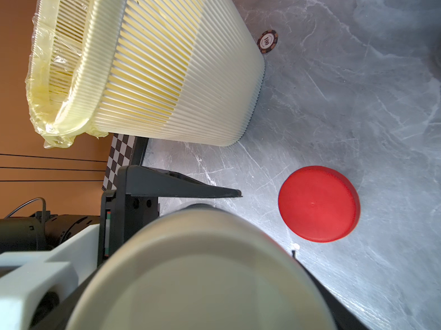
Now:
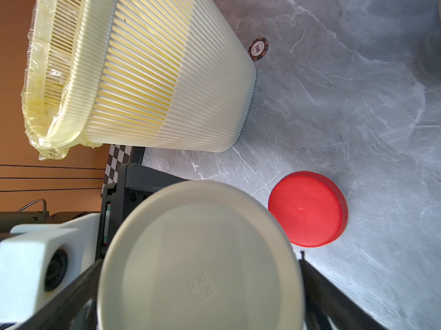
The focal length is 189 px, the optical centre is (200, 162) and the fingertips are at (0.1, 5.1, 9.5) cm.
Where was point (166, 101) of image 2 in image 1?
[176, 91]
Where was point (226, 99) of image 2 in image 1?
[235, 92]
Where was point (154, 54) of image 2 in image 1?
[166, 40]
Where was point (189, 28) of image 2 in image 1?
[202, 14]
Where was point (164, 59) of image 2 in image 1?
[175, 46]
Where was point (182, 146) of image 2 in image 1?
[187, 138]
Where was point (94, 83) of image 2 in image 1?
[105, 68]
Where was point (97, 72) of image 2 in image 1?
[109, 56]
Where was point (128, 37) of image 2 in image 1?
[140, 20]
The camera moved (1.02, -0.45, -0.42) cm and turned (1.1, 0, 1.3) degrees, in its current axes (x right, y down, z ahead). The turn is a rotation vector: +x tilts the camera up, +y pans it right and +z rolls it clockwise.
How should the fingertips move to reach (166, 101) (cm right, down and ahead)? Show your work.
In image 1: (176, 91)
Lens distortion: small
With the camera's turn undone = (176, 91) rotated by (-1.1, 0, -1.3) degrees = (175, 96)
Shift in x = 175 - 166 = 9 px, too small to triangulate
Depth ≈ 21.6 cm
Right of the camera ≈ -3.9 cm
Down from the camera ≈ -6.5 cm
Offset = (right, down, depth) - fingertips = (-3.9, -6.5, 21.6) - (0.1, 5.1, 9.5) = (-4.0, -11.6, 12.1) cm
Between the fingers? no
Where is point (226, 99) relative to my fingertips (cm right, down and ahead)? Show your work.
In image 1: (235, 92)
Lens distortion: small
With the camera's turn undone = (235, 92) rotated by (-1.1, 0, -1.3) degrees = (233, 95)
Shift in x = 233 - 226 = 7 px, too small to triangulate
Depth ≈ 30.7 cm
Right of the camera ≈ 4.3 cm
Down from the camera ≈ -9.6 cm
Offset = (right, down, depth) - fingertips = (4.3, -9.6, 30.7) - (0.1, 5.1, 9.5) = (4.2, -14.7, 21.2) cm
Between the fingers? no
